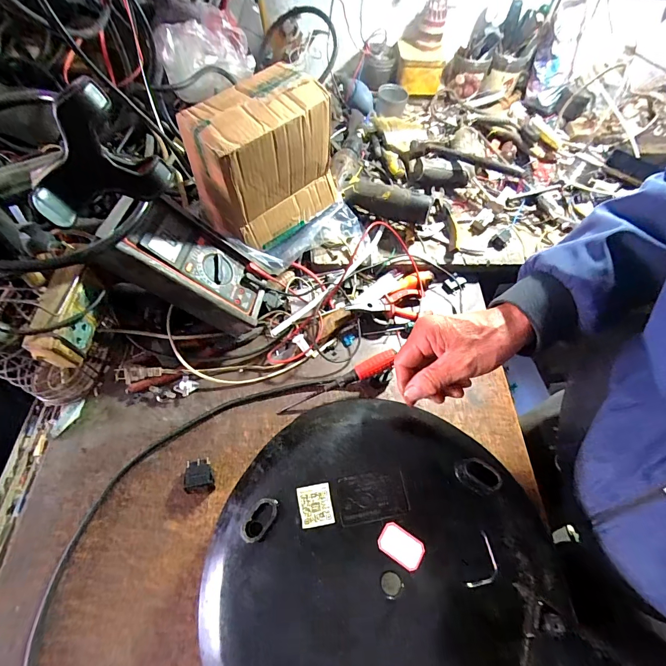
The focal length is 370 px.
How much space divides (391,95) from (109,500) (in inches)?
35.81

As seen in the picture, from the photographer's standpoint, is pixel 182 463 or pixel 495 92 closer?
pixel 182 463

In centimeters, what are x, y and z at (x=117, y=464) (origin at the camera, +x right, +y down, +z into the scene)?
(-25.7, 15.7, 44.1)

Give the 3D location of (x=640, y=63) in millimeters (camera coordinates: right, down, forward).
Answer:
(754, -660, 906)

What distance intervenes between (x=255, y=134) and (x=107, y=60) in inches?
12.27

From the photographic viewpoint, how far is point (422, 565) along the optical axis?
0.322 metres

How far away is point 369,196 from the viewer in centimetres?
59.4

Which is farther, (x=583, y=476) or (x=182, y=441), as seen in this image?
(x=182, y=441)

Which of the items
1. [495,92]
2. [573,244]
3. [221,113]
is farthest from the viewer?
[495,92]

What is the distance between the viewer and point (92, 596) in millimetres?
374

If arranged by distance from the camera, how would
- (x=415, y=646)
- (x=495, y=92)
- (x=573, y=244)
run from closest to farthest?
1. (x=415, y=646)
2. (x=573, y=244)
3. (x=495, y=92)

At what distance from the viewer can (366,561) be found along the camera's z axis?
0.321m

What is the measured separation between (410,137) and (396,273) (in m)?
0.320

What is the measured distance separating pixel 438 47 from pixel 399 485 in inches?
38.95

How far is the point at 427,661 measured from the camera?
0.964ft

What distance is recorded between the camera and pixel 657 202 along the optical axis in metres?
0.325

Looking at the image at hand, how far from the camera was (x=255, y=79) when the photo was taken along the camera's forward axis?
456 millimetres

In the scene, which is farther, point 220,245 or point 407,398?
point 220,245

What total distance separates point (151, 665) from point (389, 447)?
0.994ft

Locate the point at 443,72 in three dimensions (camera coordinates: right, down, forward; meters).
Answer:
(0.258, -0.604, 0.858)

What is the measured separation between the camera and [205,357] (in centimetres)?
50.6

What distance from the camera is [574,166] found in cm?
73.0

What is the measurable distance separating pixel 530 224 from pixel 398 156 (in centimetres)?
27.4
